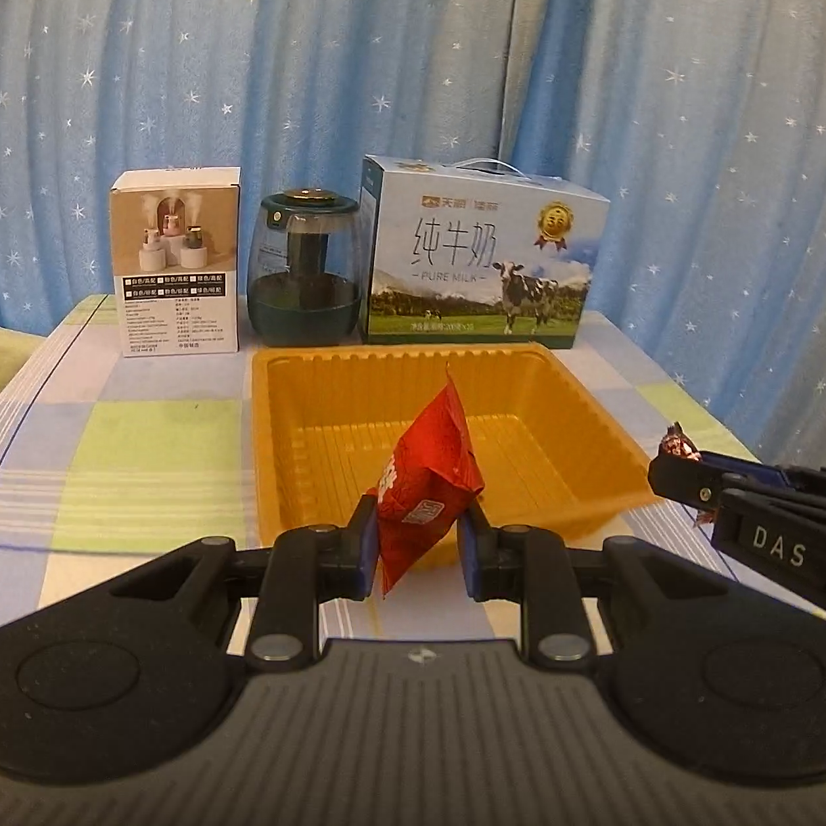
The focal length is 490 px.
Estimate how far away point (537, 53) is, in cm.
62.6
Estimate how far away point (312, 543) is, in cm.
9.4
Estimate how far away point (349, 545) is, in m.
0.100
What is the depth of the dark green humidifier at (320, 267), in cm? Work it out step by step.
Actual size ≈ 12.2 cm
Edges: (248, 267), (363, 267)
Size in the image = 363 - 248 = 115 px
Depth = focal length · actual size / size in the image = 490 · 12.2 / 115 = 52.0 cm
